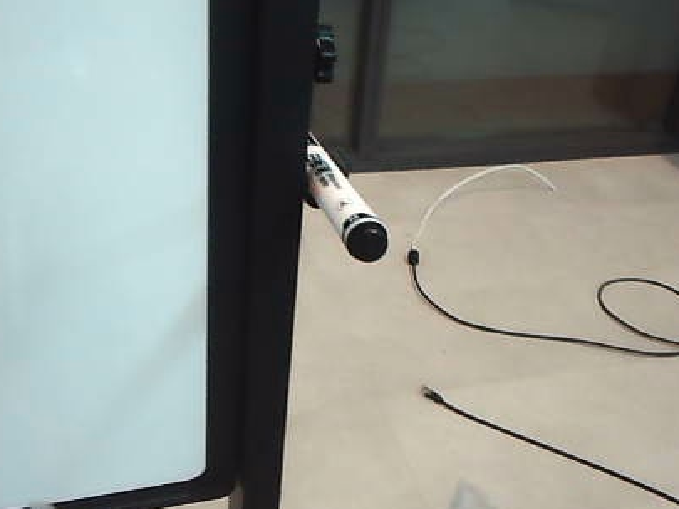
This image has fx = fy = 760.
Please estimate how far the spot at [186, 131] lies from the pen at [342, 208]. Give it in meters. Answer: 0.07 metres.
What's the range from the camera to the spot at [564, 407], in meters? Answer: 1.41 metres.
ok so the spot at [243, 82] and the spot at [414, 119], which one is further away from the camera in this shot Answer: The spot at [414, 119].
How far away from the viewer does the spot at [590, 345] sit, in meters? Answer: 1.58 metres.
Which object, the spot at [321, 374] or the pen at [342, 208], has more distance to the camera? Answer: The spot at [321, 374].
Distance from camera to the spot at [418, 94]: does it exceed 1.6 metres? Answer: Yes.
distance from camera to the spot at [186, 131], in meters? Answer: 0.28 metres.
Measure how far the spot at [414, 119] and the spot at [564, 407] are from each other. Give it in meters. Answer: 1.03 metres.
